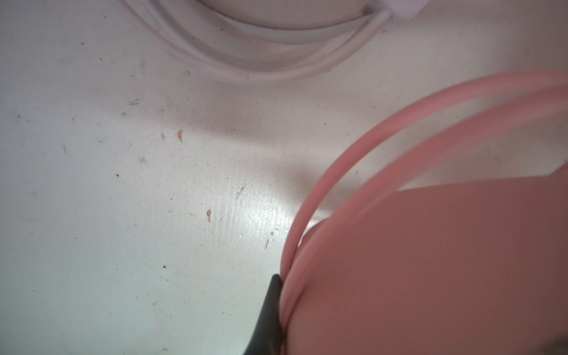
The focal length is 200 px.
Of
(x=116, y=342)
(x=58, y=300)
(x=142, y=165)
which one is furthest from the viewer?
(x=116, y=342)

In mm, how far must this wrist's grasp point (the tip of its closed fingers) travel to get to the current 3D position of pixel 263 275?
108

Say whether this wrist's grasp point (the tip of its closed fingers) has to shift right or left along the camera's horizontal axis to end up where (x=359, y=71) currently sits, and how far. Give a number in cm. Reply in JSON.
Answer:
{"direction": "right", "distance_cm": 5.3}

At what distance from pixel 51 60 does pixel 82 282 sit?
0.17m

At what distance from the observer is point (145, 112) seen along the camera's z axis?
141 mm

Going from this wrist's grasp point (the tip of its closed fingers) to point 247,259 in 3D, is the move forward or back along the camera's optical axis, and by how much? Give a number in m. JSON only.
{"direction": "forward", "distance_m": 0.091}

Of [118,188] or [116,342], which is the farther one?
[116,342]

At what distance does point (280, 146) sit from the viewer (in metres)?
0.15

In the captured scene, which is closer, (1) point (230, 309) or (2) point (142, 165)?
(2) point (142, 165)

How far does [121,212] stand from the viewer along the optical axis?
0.16 metres

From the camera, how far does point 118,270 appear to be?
0.593 ft

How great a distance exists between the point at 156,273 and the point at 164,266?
1.2 cm

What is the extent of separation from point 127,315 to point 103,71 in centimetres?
21.0

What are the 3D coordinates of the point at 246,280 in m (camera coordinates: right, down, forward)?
(-0.038, 0.097, 0.193)

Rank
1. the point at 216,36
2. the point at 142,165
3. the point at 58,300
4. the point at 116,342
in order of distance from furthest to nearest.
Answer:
the point at 116,342 → the point at 58,300 → the point at 142,165 → the point at 216,36

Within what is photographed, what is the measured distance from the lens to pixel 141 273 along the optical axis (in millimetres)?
183

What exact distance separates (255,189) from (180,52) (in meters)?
0.10

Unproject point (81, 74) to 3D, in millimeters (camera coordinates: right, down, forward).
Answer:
(-136, -62, 132)

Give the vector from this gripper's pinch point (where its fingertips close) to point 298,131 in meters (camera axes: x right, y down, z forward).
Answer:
(0.011, -0.081, 0.058)

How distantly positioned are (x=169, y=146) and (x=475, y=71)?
232mm

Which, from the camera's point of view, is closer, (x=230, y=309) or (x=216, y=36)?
(x=216, y=36)

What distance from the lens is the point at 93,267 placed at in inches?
7.01

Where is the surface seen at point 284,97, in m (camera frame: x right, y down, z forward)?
(-0.001, -0.052, 0.144)

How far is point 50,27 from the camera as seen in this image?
123mm

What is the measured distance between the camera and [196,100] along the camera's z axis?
0.14 metres

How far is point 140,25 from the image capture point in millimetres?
124

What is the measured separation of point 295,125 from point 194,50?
0.08 m
